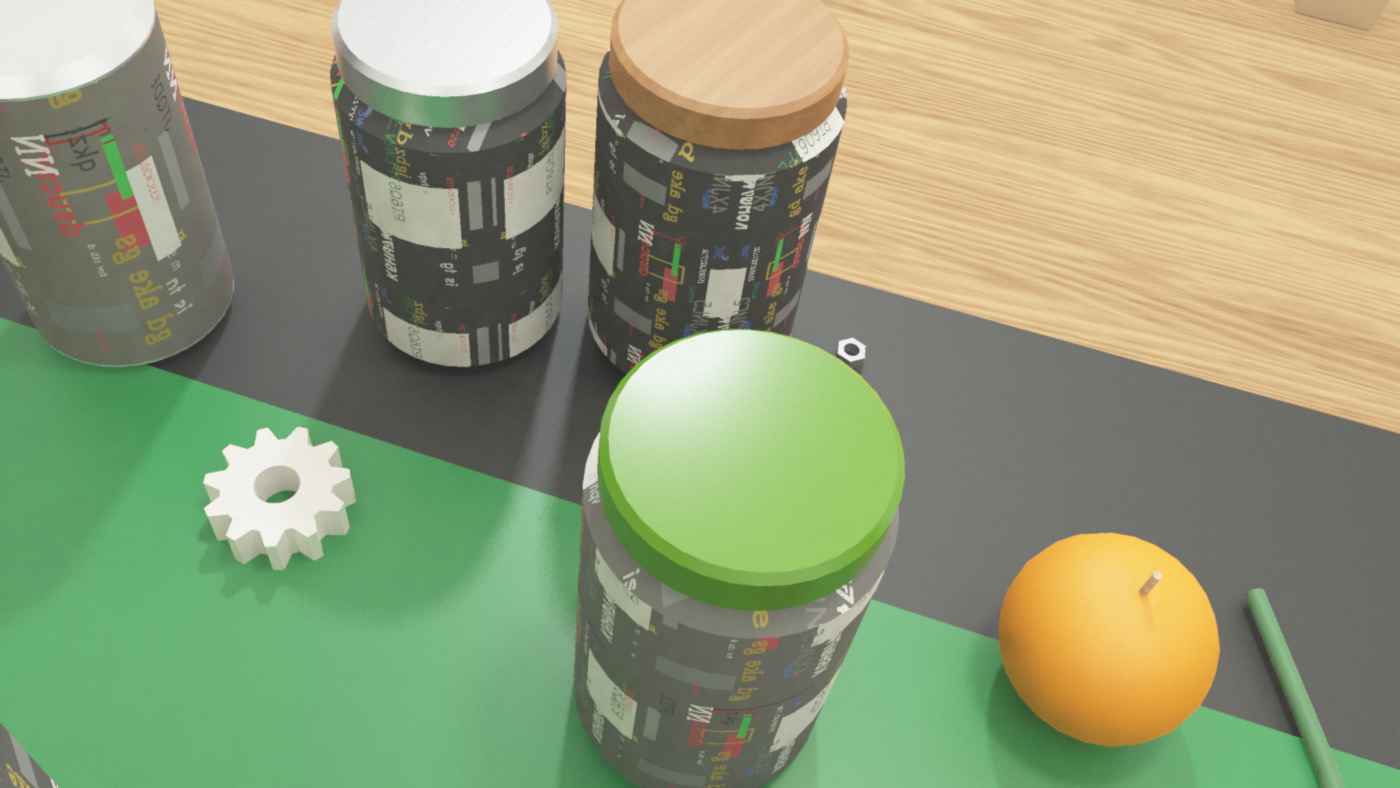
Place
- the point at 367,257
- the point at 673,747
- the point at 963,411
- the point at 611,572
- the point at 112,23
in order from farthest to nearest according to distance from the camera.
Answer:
1. the point at 963,411
2. the point at 367,257
3. the point at 112,23
4. the point at 673,747
5. the point at 611,572

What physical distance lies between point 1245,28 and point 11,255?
2036 millimetres

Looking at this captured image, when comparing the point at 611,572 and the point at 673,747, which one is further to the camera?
the point at 673,747

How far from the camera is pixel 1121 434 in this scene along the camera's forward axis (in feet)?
1.474

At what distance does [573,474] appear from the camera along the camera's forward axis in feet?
1.364

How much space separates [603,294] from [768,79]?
0.104 meters

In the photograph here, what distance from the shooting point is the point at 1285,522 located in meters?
0.433

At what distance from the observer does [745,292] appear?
393 mm

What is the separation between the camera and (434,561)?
0.389 m

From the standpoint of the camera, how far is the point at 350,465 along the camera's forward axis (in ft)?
1.334

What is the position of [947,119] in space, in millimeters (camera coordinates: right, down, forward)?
(357, -396, 1804)

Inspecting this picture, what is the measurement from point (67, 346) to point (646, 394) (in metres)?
0.239

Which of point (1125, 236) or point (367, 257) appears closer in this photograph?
point (367, 257)

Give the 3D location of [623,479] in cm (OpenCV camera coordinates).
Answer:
(-1.6, 1.8, 26.0)

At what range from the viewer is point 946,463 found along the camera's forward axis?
0.434m

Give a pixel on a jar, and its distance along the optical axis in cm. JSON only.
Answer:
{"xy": [454, 170], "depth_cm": 35.7}

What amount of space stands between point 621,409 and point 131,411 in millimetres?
220

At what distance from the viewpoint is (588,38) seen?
1830mm
